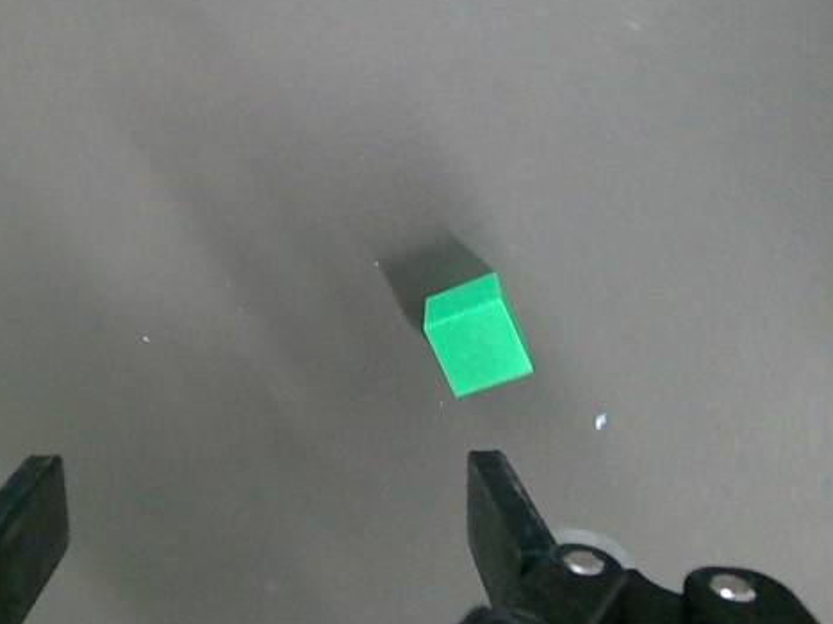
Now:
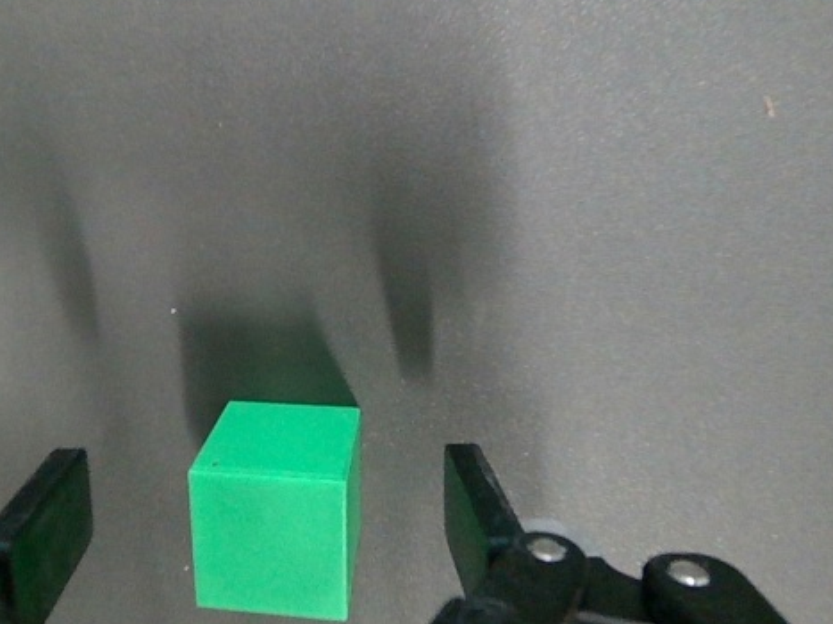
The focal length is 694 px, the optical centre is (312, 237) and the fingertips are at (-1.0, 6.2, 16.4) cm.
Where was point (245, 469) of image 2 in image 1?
[449, 313]
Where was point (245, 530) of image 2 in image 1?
[462, 341]
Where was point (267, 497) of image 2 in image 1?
[467, 324]
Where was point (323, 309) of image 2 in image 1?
[452, 228]
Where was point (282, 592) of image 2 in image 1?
[493, 365]
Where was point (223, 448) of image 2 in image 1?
[434, 311]
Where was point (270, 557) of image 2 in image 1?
[482, 353]
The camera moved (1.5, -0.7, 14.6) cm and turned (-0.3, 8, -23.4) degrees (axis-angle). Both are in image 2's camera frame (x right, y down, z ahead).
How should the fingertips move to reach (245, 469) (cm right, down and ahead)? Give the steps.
Same point in image 1: (449, 313)
Lens distortion: small
Corrected for the turn = (449, 313) rotated by (0.3, -8, 23.4) degrees = (313, 336)
Disparity in y = 336 - 469 = -133 px
Pixels from centre = 336 - 237 = 99 px
Depth = (focal length * move down - pixels from centre * move ahead) / disparity = (694 * (-0.7) - 99 * 14.6) / (-133) = (-485.8 - 1445.4) / (-133) = -1931.2 / (-133) = 14.5 cm
Right of the camera = (x - centre x) * depth / focal length = (245 - 312) * 14.5 / 694 = -1.4 cm
Down from the camera = (y - centre y) * depth / focal length = (469 - 237) * 14.5 / 694 = 4.8 cm
From the fingertips = (right, down, depth) - fingertips = (-1.4, 4.8, 14.5) - (-1.0, 6.2, 16.4) = (-0.4, -1.4, -1.9) cm
Between the fingers? maybe
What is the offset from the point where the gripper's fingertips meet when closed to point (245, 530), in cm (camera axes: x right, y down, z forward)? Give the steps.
Same point in image 1: (462, 341)
Lens distortion: small
Corrected for the turn = (462, 341) rotated by (0.3, -8, 23.4) degrees = (314, 367)
Disparity in y = 367 - 530 = -163 px
Pixels from centre = 367 - 237 = 130 px
Depth = (focal length * move down - pixels from centre * move ahead) / disparity = (694 * (-0.7) - 130 * 14.6) / (-163) = (-485.8 - 1898) / (-163) = -2383.8 / (-163) = 14.6 cm
Right of the camera = (x - centre x) * depth / focal length = (245 - 312) * 14.6 / 694 = -1.4 cm
Down from the camera = (y - centre y) * depth / focal length = (530 - 237) * 14.6 / 694 = 6.2 cm
From the fingertips = (right, down, depth) - fingertips = (-1.4, 6.2, 14.6) - (-1.0, 6.2, 16.4) = (-0.4, 0.0, -1.8) cm
Between the fingers? yes
